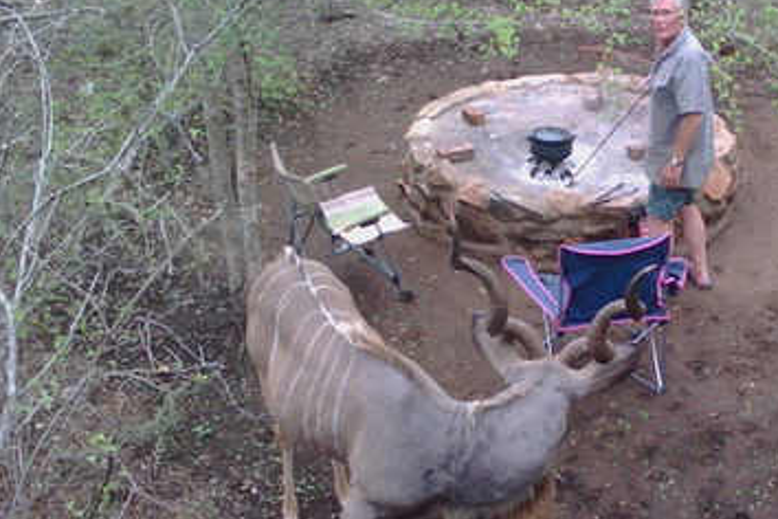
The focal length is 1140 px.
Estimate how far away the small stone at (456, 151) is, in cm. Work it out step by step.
Edges: (438, 156), (474, 149)
Physical size ≈ 23.5 cm
Size in the image = √((474 − 438)² + (156 − 149)²) = 37 px
Distance = focal length × physical size / size in the image = 1140 × 23.5 / 37 = 724.1 cm
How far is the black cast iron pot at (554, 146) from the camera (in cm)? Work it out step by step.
Edges: (527, 138), (575, 138)
Physical size ≈ 30.0 cm
Size in the image = 575 − 527 = 48 px
Distance = focal length × physical size / size in the image = 1140 × 30.0 / 48 = 712.5 cm
